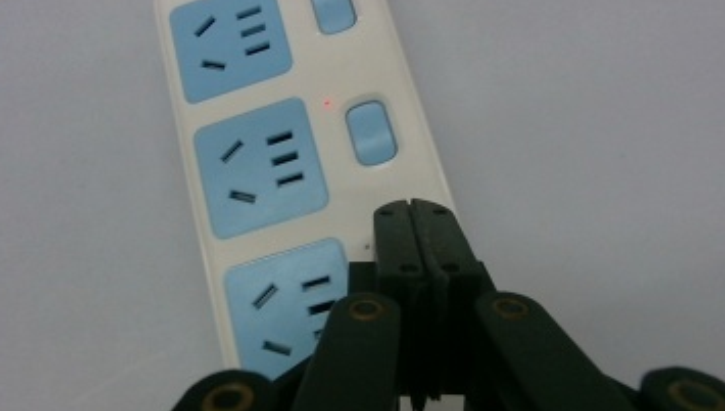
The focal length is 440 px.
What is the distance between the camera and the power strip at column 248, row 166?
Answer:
About 12.6 centimetres.
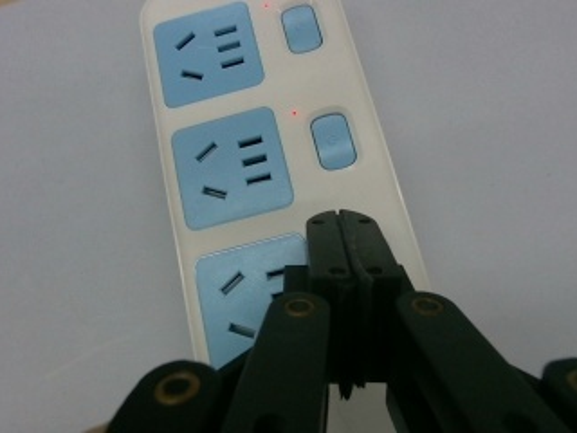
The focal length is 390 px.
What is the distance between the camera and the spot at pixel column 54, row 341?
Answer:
About 14.9 centimetres.
